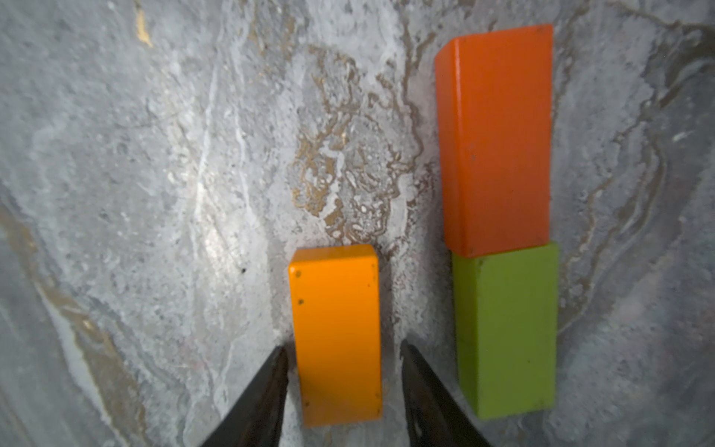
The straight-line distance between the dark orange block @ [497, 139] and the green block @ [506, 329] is 59 millimetres.
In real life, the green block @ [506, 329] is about 59 millimetres long.
